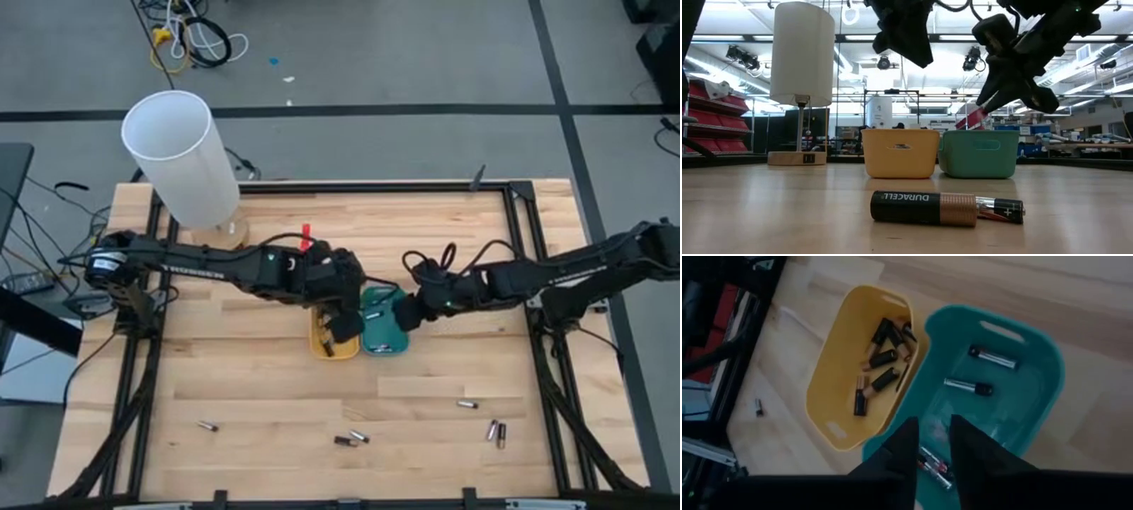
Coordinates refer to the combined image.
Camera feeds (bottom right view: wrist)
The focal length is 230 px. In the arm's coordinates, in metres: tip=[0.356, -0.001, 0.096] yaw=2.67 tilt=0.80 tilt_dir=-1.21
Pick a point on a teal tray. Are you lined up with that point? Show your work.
Teal tray: pixel (1020, 397)
Going straight down, the gripper lands at: (997, 421)
Gap right in the picture ≈ 0.019 m
Gap up in the picture ≈ 0.018 m
Picture right, in the arm's axes = (cos(yaw), sin(yaw)) = (cos(2.67), sin(2.67)) = (-0.891, 0.454)
Picture up, in the arm's axes = (-sin(yaw), cos(yaw)) = (-0.454, -0.891)
Move = gap right * picture right + gap up * picture up = 0.019 * (-0.891, 0.454) + 0.018 * (-0.454, -0.891) = (-0.025, -0.007) m
New position = tip + move = (0.356, -0.001) + (-0.025, -0.007) = (0.331, -0.008) m
Length of the move = sqrt((-0.025)^2 + (-0.007)^2) = 0.026 m
Lined up (within 0.02 m)? 0.026 >= 0.02, so no
